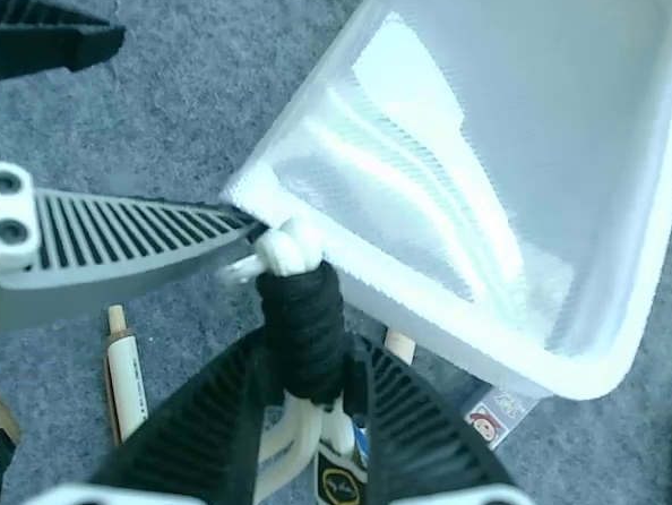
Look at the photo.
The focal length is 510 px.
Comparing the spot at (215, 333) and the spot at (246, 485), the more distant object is the spot at (215, 333).
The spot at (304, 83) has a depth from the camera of 22 centimetres.
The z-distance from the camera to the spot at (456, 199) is 21 centimetres.
